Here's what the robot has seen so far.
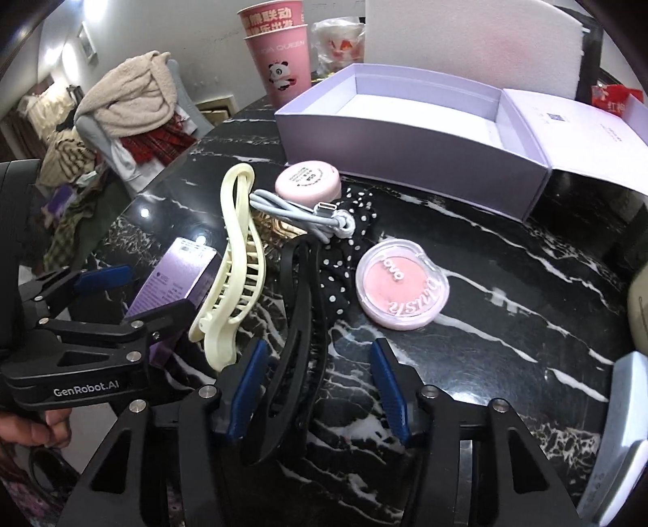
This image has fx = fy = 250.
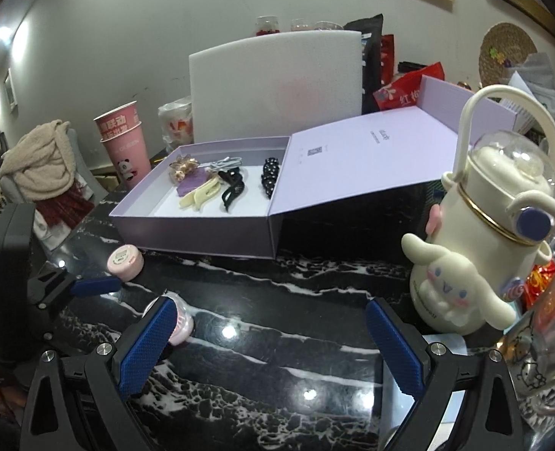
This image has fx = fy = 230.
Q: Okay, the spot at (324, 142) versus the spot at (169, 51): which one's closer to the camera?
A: The spot at (324, 142)
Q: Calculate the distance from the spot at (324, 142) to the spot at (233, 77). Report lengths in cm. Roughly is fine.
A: Around 23 cm
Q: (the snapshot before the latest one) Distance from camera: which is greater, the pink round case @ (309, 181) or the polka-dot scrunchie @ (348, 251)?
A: The pink round case
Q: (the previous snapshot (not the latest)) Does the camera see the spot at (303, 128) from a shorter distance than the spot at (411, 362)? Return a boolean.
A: False
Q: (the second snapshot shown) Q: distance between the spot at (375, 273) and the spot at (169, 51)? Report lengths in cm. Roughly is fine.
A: Around 79 cm
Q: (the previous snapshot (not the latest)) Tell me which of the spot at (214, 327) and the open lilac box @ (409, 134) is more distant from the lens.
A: The open lilac box @ (409, 134)
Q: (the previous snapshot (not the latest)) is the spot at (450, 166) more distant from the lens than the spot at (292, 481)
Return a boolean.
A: True
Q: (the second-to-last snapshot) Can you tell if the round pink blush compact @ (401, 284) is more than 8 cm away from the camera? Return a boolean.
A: True
